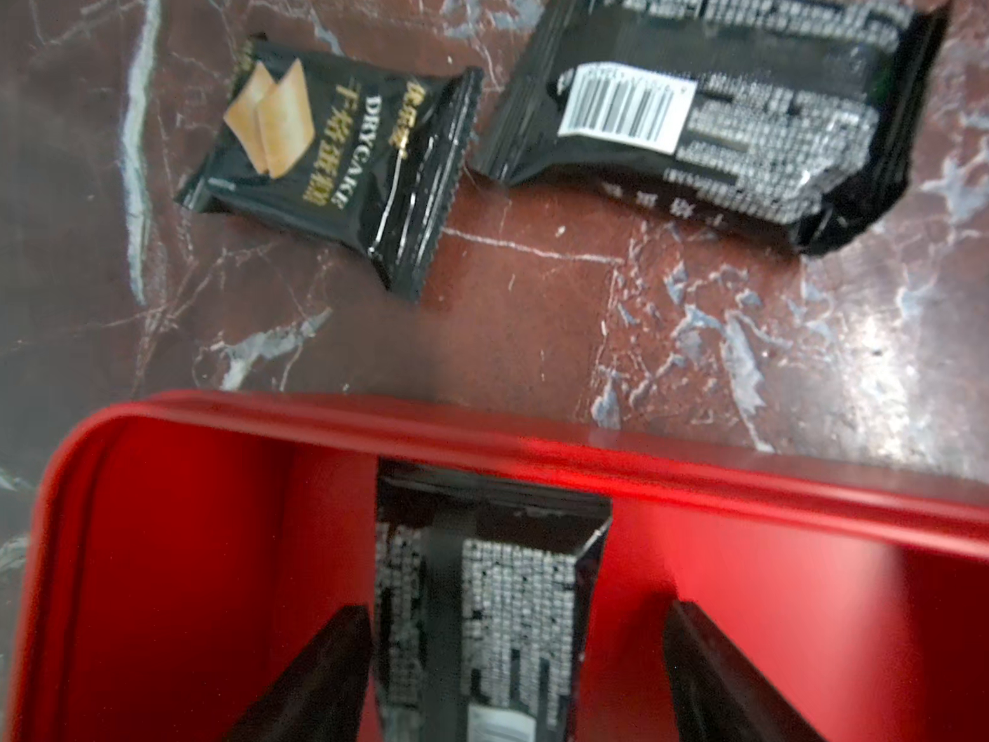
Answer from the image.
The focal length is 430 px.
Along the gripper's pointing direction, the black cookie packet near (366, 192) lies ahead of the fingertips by 2.1 in.
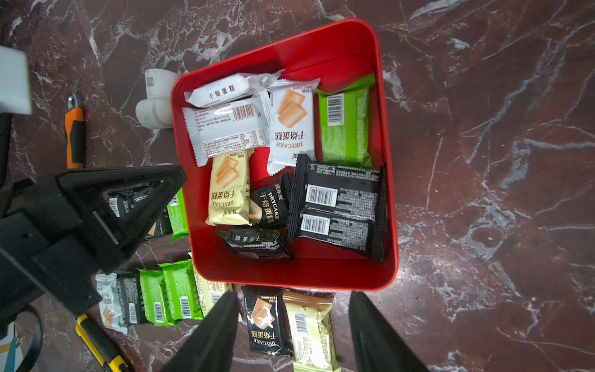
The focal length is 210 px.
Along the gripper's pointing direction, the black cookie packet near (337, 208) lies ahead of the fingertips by 3.7 in.
